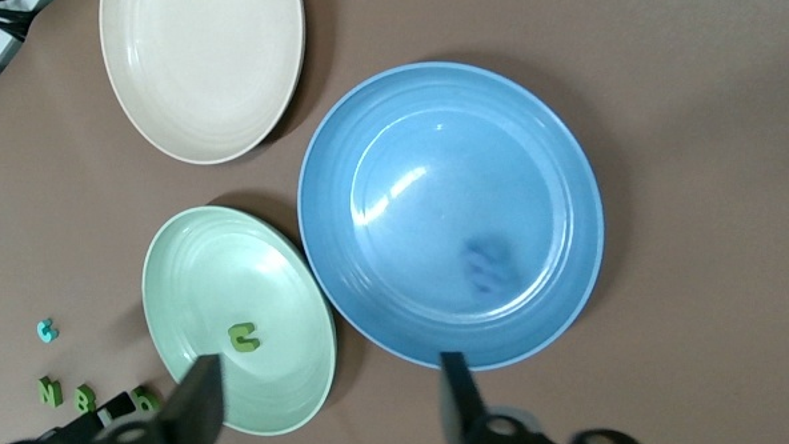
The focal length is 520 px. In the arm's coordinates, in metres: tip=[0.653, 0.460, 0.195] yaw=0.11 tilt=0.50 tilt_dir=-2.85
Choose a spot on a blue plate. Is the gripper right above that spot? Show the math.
Blue plate: at (449, 204)
Where the gripper would land: (484, 224)
Gap right in the image ≈ -0.023 m
Gap up in the image ≈ 0.011 m
Image right, in the arm's axes = (cos(yaw), sin(yaw)) = (cos(0.11), sin(0.11)) = (0.994, 0.110)
Image up, in the arm's axes = (-sin(yaw), cos(yaw)) = (-0.110, 0.994)
Move = gap right * image right + gap up * image up = -0.023 * (0.994, 0.110) + 0.011 * (-0.110, 0.994) = (-0.024, 0.008) m
Target = tip + move = (0.653, 0.460) + (-0.024, 0.008) = (0.629, 0.468) m
Distance to move = sqrt((-0.024)^2 + 0.008^2) = 0.025 m
Lined up (within 0.02 m)? 0.025 >= 0.02, so no
